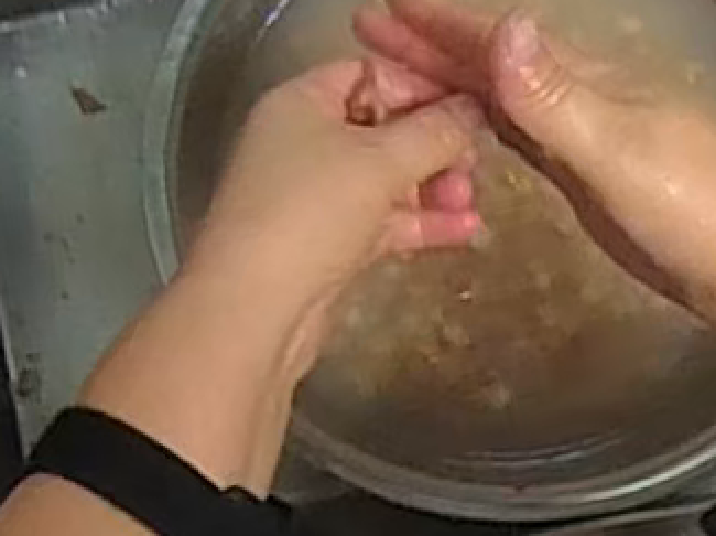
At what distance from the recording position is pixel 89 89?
2.510 ft

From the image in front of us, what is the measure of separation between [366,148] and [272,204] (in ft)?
0.131

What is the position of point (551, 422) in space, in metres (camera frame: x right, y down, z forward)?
(0.097, 0.078, 0.687)

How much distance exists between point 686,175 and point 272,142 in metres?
0.123

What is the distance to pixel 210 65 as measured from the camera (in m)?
0.651

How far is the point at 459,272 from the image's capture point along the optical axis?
2.291ft

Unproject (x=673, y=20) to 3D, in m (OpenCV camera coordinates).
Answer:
(0.163, -0.129, 0.711)

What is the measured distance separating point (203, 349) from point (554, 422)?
35.0 cm

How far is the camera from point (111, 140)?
766 mm

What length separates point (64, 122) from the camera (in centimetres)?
76.4

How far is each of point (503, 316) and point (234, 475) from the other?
1.131 feet

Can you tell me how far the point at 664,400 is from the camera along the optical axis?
670 millimetres

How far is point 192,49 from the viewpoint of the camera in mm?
640

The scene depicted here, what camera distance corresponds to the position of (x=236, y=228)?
390 millimetres

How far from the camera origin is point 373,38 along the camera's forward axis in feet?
1.544

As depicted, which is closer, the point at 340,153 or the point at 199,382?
the point at 199,382

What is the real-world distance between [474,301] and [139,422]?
0.360m

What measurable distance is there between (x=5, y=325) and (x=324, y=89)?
1.228ft

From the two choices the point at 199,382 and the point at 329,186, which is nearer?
the point at 199,382

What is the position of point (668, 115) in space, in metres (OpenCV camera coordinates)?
(0.089, -0.044, 0.396)
